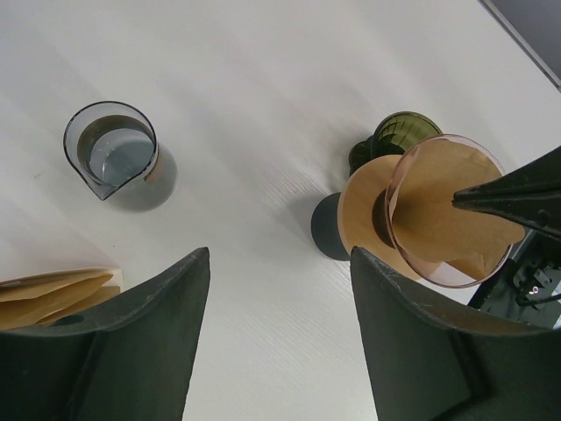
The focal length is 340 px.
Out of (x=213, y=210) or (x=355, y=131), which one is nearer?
(x=213, y=210)

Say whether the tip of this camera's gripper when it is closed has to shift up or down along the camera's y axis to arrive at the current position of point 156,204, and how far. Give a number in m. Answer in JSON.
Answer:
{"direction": "up", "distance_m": 0.028}

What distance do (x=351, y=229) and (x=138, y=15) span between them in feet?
1.234

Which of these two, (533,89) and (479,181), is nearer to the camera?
(479,181)

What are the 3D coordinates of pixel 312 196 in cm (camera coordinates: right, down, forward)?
(3.8, -2.3, 45.4)

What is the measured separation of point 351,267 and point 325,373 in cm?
33.7

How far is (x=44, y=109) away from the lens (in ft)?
1.279

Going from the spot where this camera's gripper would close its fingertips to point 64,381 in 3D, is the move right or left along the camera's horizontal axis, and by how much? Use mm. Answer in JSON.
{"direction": "left", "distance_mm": 34}

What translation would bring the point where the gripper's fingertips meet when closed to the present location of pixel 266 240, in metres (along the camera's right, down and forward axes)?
(-0.020, 0.017, 0.284)

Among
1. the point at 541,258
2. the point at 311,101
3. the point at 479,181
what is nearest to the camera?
the point at 479,181

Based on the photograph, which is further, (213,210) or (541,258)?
(541,258)

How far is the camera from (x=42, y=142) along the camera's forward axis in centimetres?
38.6

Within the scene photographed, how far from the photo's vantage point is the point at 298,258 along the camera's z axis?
44.1 centimetres

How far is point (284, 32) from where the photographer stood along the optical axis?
469mm

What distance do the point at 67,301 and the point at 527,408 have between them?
0.362m

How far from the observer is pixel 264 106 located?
1.481ft

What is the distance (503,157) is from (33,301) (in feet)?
2.083

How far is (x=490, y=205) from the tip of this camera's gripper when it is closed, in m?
0.147

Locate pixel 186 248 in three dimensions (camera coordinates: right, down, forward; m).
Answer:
(-0.117, 0.042, 0.411)

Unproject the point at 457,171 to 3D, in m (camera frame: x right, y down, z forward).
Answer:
(0.141, -0.034, 0.277)

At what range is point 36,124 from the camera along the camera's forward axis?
386 mm

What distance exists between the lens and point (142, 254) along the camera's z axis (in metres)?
0.399

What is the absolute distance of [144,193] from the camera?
404 mm

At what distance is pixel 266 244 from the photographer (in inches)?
17.06

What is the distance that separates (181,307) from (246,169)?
34.0 cm

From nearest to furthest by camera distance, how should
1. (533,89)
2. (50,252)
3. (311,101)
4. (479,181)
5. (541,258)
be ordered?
(479,181), (50,252), (311,101), (541,258), (533,89)

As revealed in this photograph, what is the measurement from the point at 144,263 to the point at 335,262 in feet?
0.778
